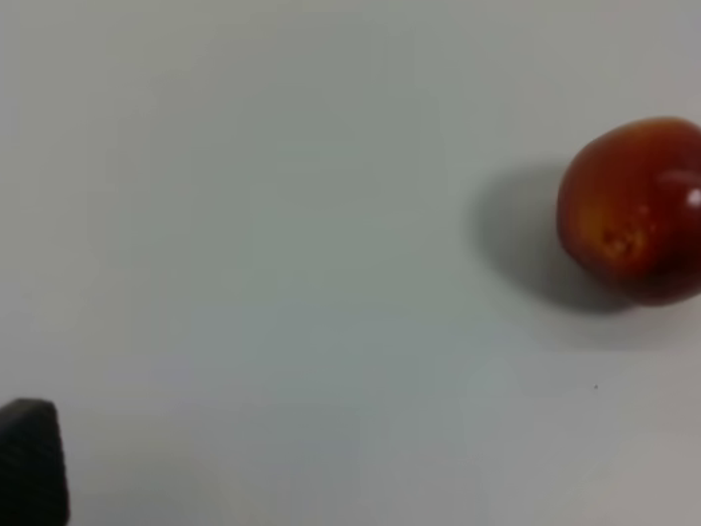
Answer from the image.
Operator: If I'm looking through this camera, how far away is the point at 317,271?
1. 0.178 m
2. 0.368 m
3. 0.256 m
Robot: 2
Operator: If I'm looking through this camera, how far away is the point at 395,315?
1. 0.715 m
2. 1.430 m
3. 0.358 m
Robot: 3
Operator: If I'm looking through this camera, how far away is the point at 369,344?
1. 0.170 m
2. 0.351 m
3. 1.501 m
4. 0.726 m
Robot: 2
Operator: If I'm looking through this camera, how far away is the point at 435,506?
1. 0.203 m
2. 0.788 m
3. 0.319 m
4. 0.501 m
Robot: 3
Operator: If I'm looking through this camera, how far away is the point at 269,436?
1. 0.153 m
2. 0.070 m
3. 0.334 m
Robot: 3
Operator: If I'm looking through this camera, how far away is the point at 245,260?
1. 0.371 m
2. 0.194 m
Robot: 1
